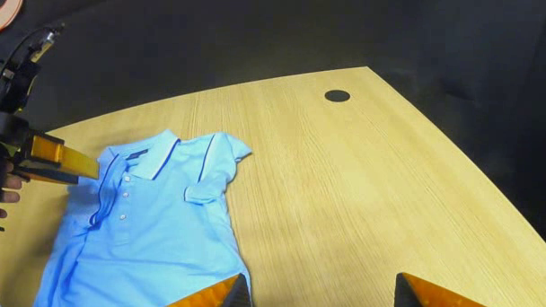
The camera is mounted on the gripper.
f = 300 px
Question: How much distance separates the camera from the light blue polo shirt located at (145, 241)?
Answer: 32.2 cm

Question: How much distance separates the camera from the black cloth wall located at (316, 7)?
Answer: 49.8 cm

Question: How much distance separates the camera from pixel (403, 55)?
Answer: 60.1 cm

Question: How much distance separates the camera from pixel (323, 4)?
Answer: 49.2 cm

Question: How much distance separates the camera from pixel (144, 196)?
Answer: 38.9 cm

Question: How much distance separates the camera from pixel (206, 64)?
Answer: 58.2 cm

